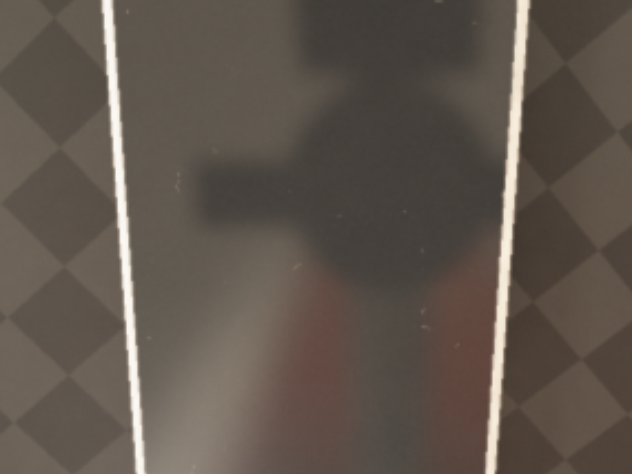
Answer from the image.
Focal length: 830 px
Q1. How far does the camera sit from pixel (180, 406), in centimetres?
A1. 15.6 centimetres

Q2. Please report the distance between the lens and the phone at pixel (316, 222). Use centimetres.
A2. 14.5 centimetres

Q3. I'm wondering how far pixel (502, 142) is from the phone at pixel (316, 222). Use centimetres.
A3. 3.5 centimetres

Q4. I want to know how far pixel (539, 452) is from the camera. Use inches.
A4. 6.3 inches

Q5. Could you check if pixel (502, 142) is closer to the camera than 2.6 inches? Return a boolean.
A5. false

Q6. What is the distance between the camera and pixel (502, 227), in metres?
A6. 0.143 metres

